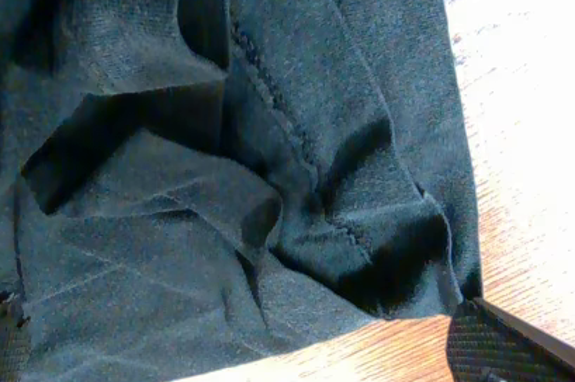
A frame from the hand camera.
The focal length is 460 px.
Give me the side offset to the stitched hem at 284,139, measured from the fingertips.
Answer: 11 millimeters to the right
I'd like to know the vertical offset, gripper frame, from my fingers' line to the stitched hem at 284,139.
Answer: 28 millimeters up
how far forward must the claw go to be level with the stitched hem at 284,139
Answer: 30 millimeters
